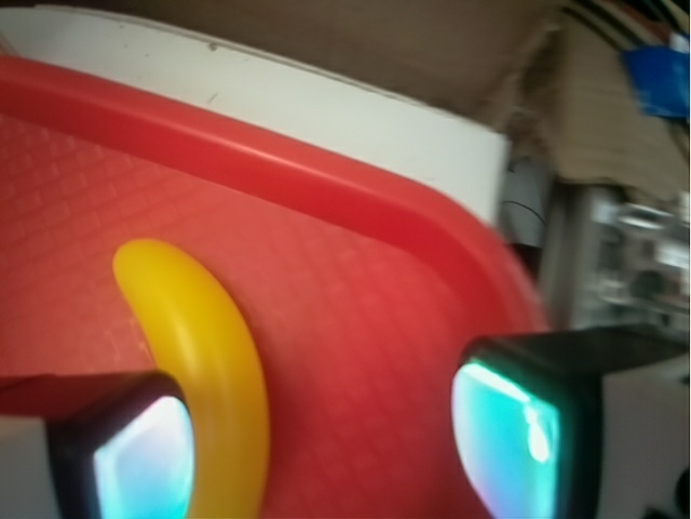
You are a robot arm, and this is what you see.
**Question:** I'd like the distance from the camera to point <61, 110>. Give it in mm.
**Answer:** It's roughly 114 mm from the lens.

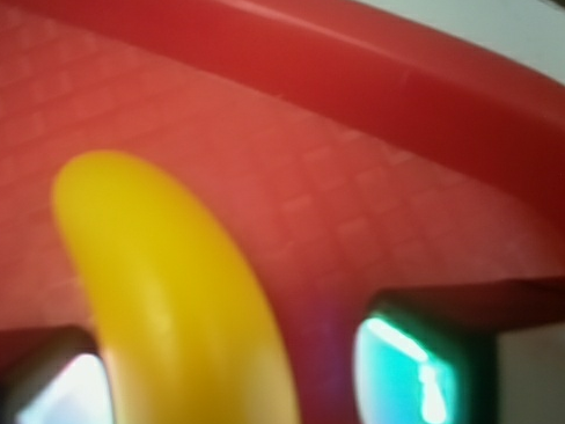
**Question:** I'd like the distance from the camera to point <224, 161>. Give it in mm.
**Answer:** It's roughly 82 mm from the lens.

